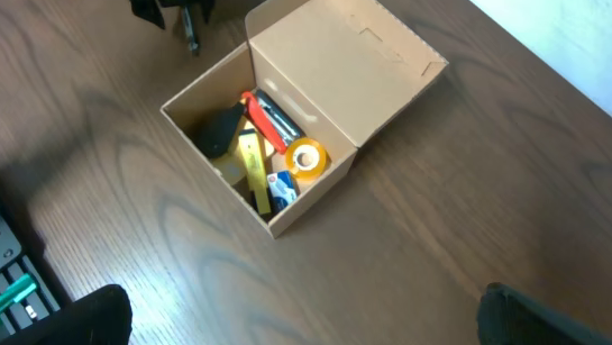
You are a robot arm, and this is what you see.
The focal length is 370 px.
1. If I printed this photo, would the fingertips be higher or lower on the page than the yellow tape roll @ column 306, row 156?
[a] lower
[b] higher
[a]
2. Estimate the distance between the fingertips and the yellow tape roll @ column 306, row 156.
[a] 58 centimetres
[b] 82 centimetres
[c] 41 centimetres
[c]
